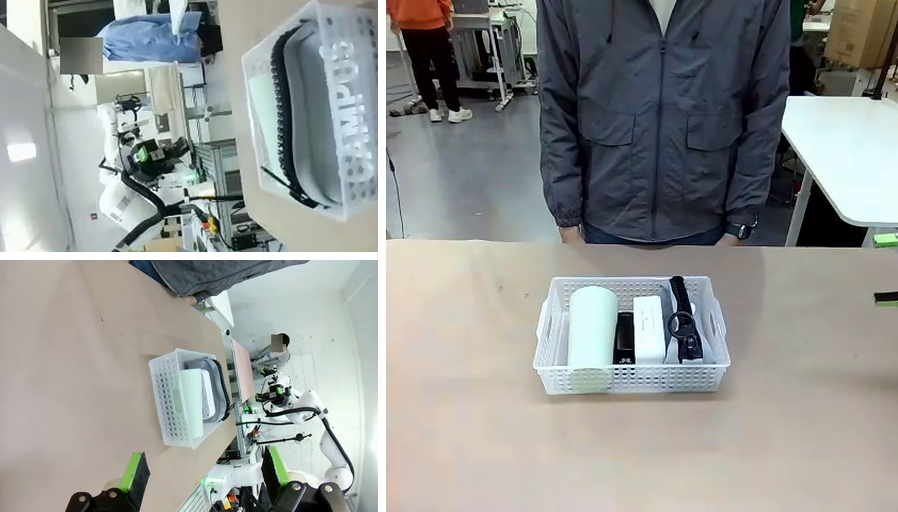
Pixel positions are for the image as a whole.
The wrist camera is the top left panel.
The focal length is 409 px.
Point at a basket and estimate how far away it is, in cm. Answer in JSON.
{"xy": [362, 122], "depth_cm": 38.2}
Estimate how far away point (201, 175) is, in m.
2.686
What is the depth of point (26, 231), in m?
3.915
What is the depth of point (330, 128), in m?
0.402
